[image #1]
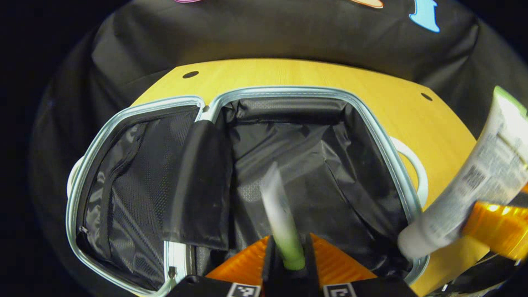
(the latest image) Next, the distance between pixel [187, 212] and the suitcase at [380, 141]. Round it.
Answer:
~23 centimeters
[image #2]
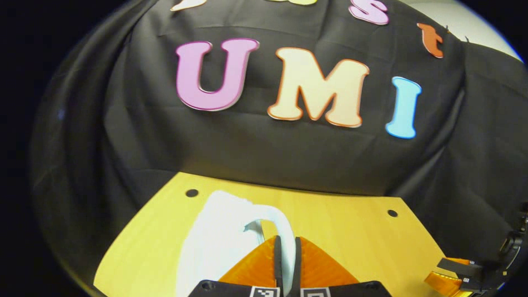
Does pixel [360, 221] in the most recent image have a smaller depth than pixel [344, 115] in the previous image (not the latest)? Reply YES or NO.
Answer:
NO
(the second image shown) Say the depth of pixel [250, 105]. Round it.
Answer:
~58 centimeters
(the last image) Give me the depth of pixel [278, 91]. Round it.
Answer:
~55 centimeters
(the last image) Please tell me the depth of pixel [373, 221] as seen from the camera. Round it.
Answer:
~51 centimeters
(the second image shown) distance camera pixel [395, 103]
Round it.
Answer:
~51 centimeters
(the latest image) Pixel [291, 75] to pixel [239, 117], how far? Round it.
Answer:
~23 centimeters
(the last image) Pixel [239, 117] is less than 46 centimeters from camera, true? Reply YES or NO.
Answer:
NO
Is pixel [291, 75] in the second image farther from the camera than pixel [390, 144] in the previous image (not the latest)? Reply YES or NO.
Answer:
YES
